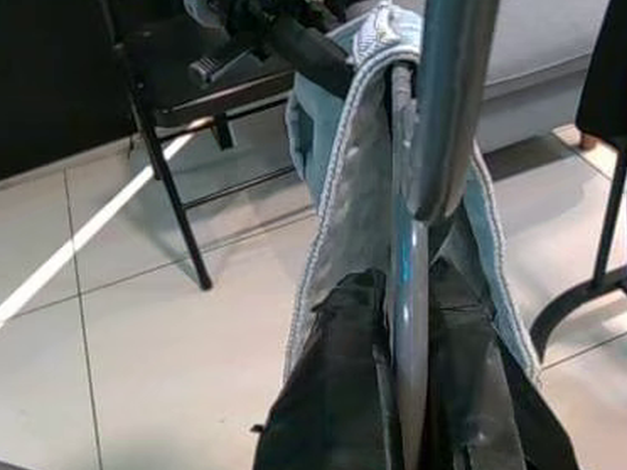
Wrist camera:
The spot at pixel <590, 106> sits 69.4 centimetres from the camera.
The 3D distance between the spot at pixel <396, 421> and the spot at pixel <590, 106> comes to 70.2 centimetres.
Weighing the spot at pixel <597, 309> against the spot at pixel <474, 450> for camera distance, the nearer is the spot at pixel <474, 450>.
